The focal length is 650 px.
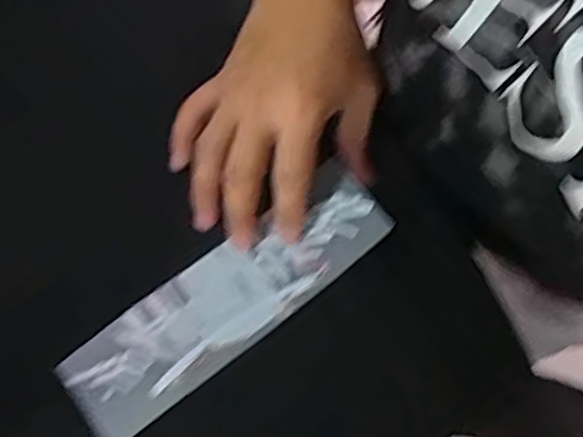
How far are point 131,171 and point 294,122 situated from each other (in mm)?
177

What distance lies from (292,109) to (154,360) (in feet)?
0.557

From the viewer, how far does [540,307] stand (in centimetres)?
46.1

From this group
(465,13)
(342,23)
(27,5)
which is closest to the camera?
(465,13)

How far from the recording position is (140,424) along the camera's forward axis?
0.385 meters

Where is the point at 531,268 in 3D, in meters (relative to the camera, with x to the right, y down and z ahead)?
(0.179, 0.037, 0.468)

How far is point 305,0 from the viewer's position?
36.2 cm

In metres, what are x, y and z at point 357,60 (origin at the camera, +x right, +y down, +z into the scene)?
(0.038, -0.091, 0.375)

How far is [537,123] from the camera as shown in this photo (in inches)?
11.70

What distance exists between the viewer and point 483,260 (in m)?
0.463

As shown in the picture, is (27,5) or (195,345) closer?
(195,345)

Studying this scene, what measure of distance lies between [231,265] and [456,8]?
202mm

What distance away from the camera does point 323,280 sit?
394 millimetres

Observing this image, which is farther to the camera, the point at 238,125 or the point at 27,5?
the point at 27,5

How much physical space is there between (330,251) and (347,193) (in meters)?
0.037

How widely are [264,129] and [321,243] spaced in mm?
78

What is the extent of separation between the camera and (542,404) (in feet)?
1.544

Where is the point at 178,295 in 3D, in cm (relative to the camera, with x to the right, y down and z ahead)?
(-6.9, 4.7, 40.3)

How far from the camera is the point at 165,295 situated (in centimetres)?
40.4

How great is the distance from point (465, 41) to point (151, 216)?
0.288 metres

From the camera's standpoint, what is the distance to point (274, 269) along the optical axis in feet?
1.315

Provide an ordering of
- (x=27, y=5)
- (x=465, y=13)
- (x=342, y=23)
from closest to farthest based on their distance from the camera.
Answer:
(x=465, y=13)
(x=342, y=23)
(x=27, y=5)

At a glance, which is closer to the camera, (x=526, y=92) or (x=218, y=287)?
(x=526, y=92)
